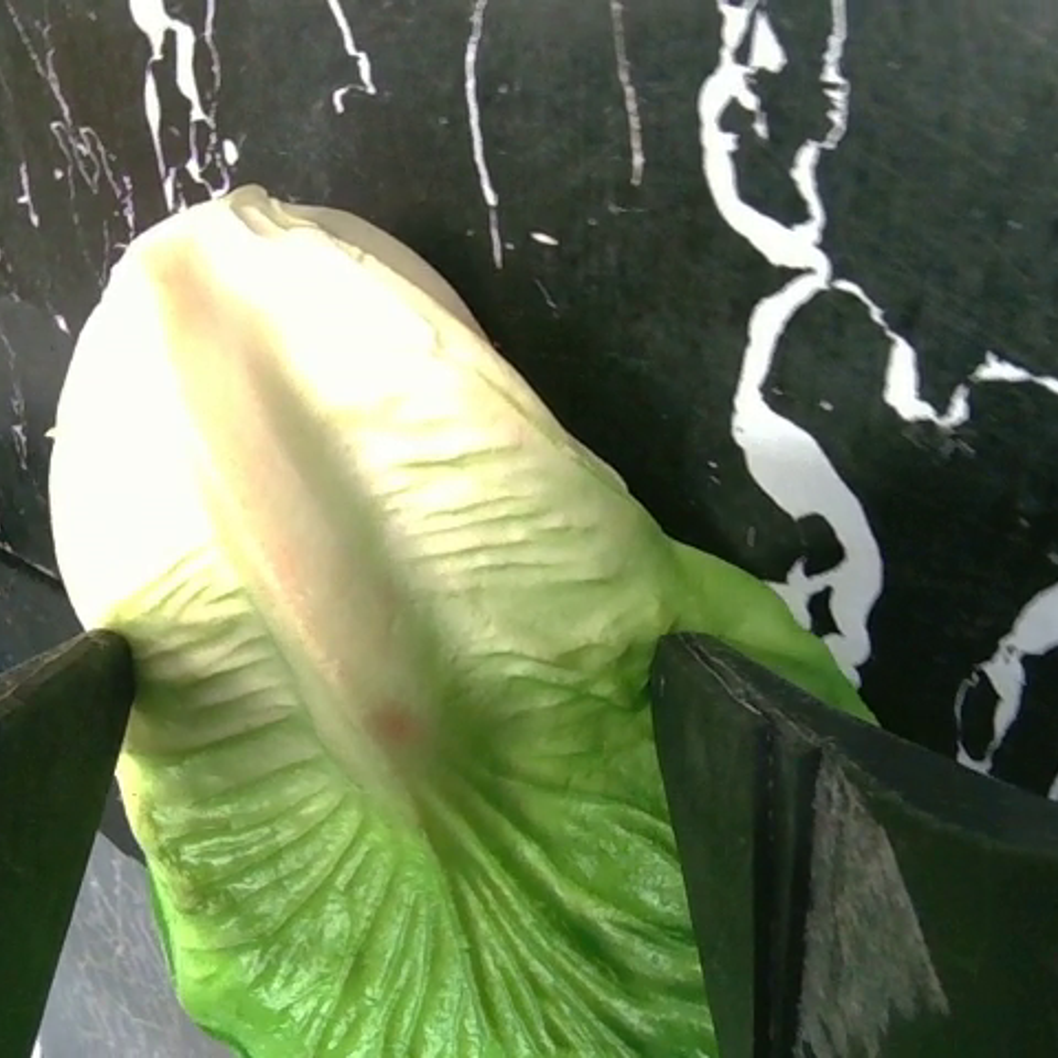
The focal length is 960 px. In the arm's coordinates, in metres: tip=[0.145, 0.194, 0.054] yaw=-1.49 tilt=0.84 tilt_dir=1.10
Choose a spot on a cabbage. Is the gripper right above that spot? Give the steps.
Cabbage: pixel (391, 585)
Going straight down, the gripper lands at: (389, 648)
Offset right in the image ≈ 0.004 m
Offset up in the image ≈ 0.015 m
Image right, in the arm's axes = (cos(yaw), sin(yaw)) = (cos(-1.49), sin(-1.49)) = (0.081, -0.997)
Image up, in the arm's axes = (-sin(yaw), cos(yaw)) = (0.997, 0.081)
Move = offset right × image right + offset up × image up = 0.004 × (0.081, -0.997) + 0.015 × (0.997, 0.081) = (0.015, -0.003) m
New position = tip + move = (0.145, 0.194) + (0.015, -0.003) = (0.160, 0.191) m
Length of the move = √(0.015² + (-0.003)²) = 0.015 m
Lined up (within 0.02 m)? 0.015 < 0.02, so yes
